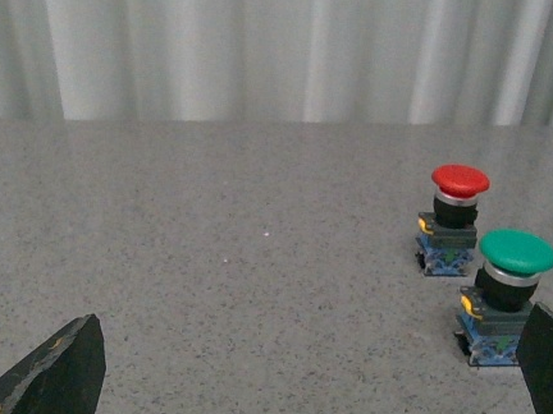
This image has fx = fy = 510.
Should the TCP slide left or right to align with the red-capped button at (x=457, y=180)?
Right
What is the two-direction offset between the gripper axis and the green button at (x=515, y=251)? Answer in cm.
Right: 12.9 centimetres, down: 8.0 centimetres
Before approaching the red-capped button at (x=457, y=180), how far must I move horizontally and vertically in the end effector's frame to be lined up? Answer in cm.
Right: 12.7 centimetres, down: 8.0 centimetres
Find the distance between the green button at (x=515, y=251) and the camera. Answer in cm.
27.1 centimetres
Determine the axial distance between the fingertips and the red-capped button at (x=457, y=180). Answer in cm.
23.4 centimetres
